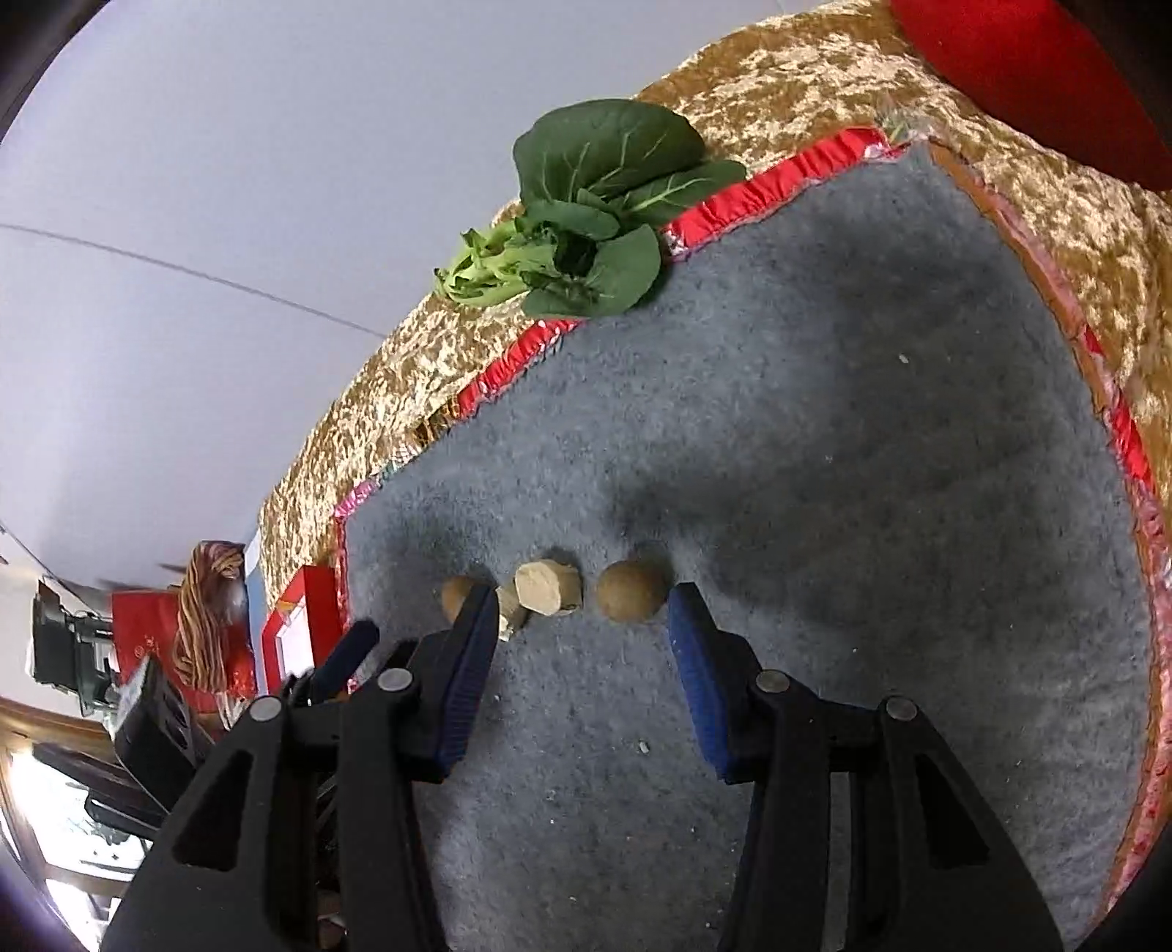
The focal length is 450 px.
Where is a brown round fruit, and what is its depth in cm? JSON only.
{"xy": [628, 593], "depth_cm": 14.5}
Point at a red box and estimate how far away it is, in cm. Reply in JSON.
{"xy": [291, 646], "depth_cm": 42.5}
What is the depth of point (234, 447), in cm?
42.3
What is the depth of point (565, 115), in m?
0.124
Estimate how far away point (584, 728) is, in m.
0.161
